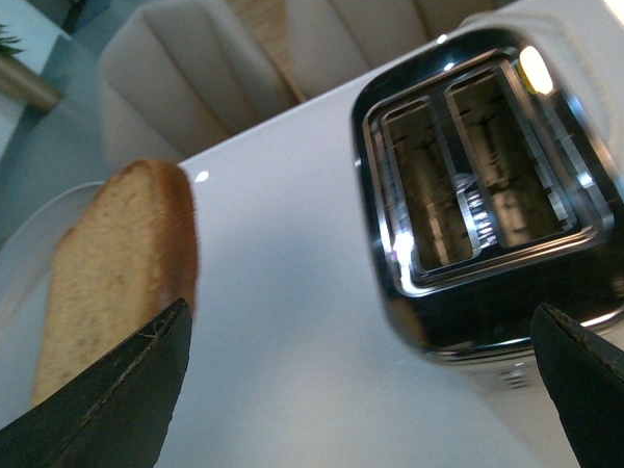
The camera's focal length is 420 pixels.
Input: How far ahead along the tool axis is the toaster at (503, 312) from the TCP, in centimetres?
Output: About 9.3 centimetres along the axis.
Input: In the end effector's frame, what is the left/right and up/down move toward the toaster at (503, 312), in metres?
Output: Aligning the claw with the toaster at (503, 312) in the tool frame takes 0.087 metres to the right and 0.083 metres down.
